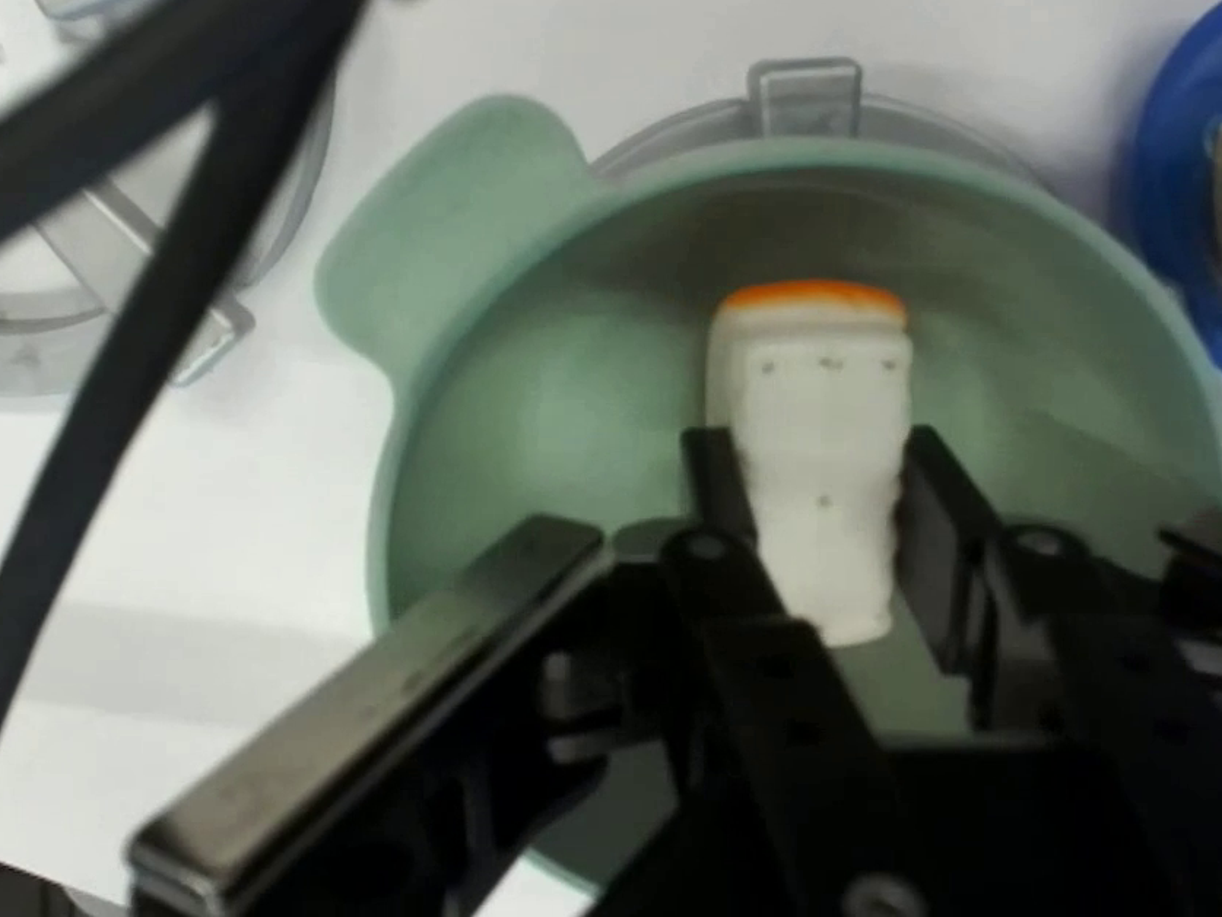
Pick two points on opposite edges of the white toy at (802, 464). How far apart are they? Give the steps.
Physical size ≈ 2.5 cm
Edges: (736, 463), (902, 466)
Size in the image = √((902 - 736)² + (466 - 463)²) = 166 px
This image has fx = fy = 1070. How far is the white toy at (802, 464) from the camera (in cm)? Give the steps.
Distance = focal length · physical size / size in the image = 1070 · 2.5 / 166 = 16.1 cm
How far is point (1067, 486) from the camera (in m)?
0.17
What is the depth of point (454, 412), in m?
0.16
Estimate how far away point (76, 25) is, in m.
0.19
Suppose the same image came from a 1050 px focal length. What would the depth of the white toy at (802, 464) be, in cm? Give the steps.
Distance = focal length · physical size / size in the image = 1050 · 2.5 / 166 = 15.8 cm
